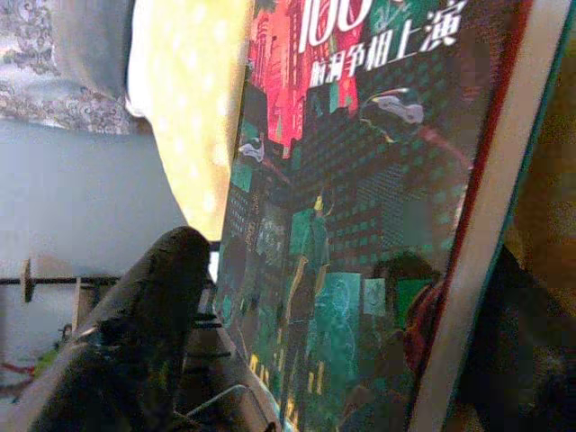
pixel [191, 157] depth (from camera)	229 mm.
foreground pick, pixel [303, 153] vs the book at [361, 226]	The book at [361, 226].
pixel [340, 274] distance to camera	87 mm.
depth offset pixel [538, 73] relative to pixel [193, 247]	-37 mm.
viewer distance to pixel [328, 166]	98 mm.
